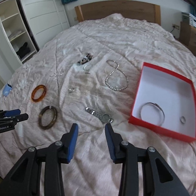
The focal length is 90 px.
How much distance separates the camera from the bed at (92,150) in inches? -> 6.3 inches
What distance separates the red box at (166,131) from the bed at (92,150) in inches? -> 6.2 inches
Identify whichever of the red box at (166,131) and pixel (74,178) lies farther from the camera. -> The red box at (166,131)
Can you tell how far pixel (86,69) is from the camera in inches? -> 13.0 inches
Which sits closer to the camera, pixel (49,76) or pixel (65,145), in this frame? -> Pixel (65,145)
